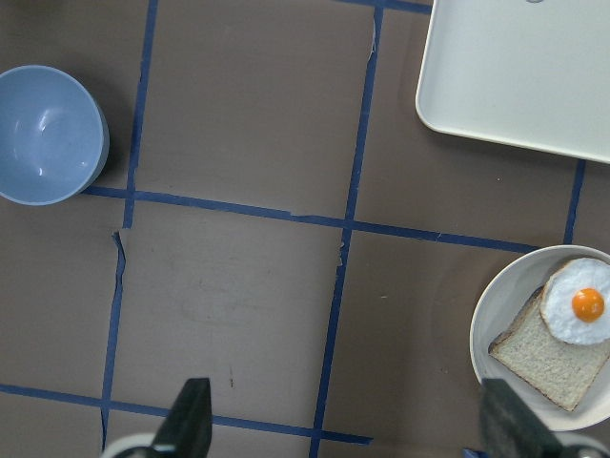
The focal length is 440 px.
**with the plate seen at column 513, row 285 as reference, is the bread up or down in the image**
down

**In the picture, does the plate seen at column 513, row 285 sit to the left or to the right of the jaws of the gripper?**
right

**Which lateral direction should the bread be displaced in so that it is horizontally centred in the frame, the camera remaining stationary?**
left

